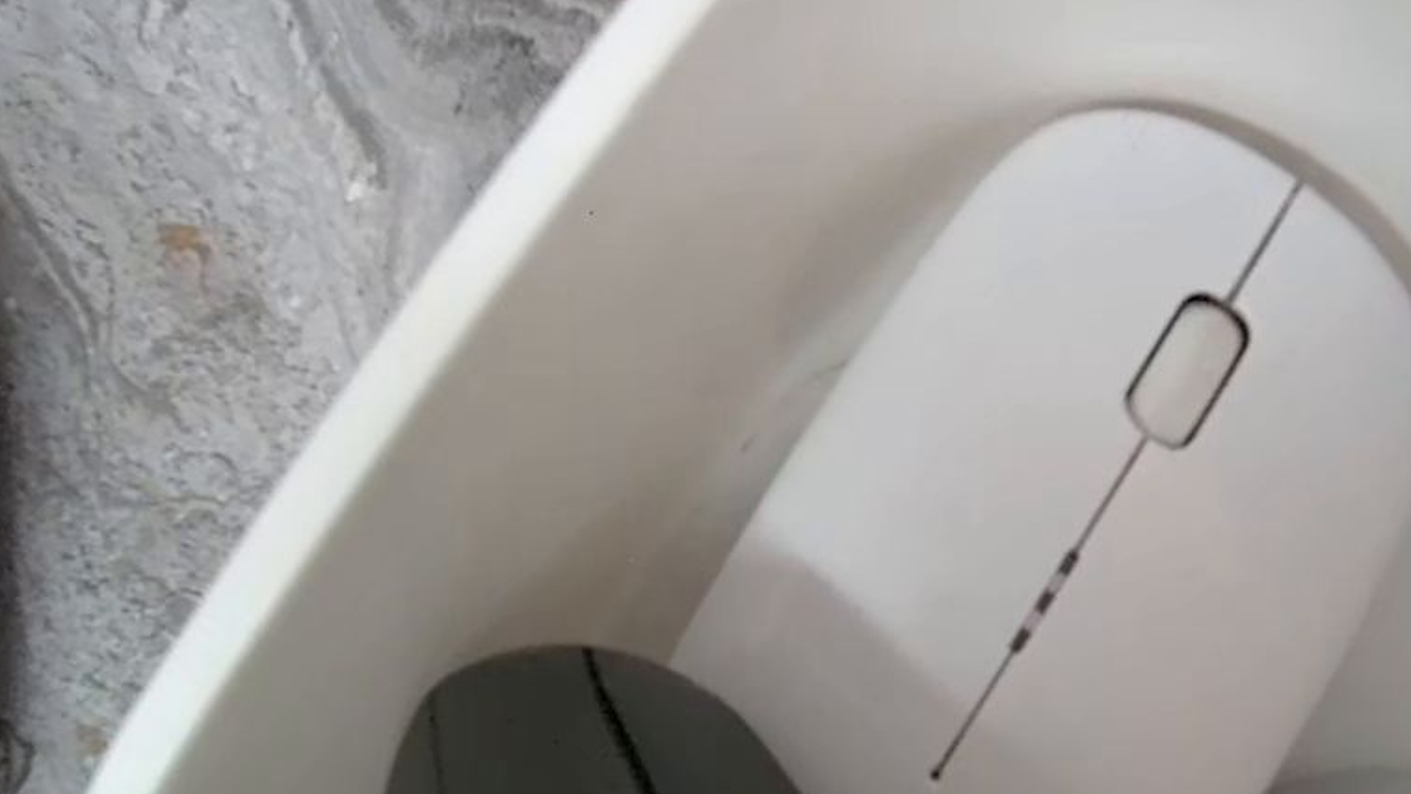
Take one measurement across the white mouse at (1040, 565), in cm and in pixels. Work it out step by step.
Physical size ≈ 5.6 cm
Edge pixels: (815, 418), (1299, 735)
Size in the image = √((1299 - 815)² + (735 - 418)²) = 579 px
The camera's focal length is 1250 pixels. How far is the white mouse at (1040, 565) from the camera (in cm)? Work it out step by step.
Depth = focal length · physical size / size in the image = 1250 · 5.6 / 579 = 12.1 cm
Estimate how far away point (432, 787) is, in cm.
11.0
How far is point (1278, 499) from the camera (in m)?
0.12
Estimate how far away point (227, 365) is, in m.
0.17
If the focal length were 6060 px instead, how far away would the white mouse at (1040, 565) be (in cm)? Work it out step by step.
Depth = focal length · physical size / size in the image = 6060 · 5.6 / 579 = 58.6 cm
